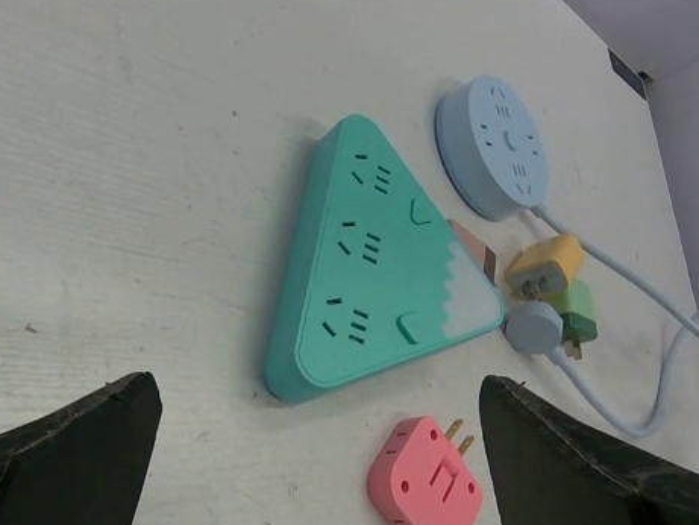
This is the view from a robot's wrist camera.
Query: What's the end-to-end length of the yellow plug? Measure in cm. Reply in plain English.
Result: It's 5.6 cm long.
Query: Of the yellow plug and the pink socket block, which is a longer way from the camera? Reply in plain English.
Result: The farther one is the yellow plug.
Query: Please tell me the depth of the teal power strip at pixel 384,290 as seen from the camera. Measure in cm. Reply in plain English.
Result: Roughly 28.0 cm.
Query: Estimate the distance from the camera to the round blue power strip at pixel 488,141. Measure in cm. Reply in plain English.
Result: About 40.1 cm.
